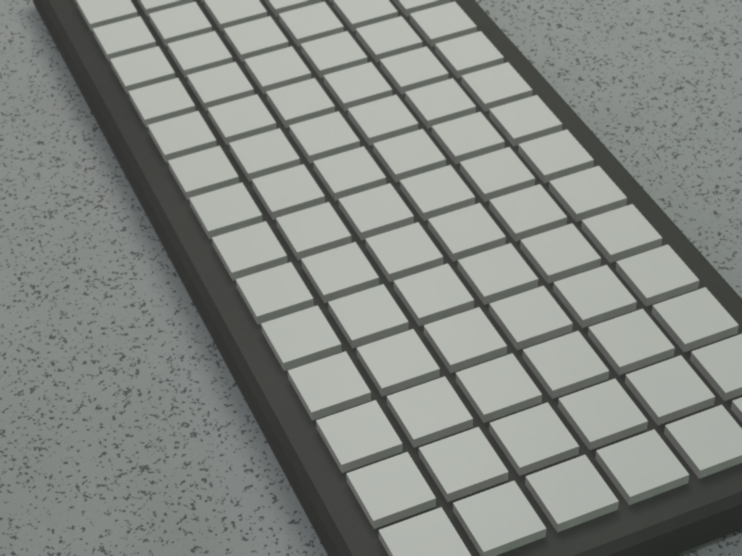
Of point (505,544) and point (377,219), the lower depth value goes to point (505,544).
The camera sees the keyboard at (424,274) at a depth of 456 mm.
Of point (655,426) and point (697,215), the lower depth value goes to point (655,426).
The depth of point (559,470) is 403 mm.
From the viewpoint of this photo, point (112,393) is 451 mm away.
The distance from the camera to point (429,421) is 416 mm.
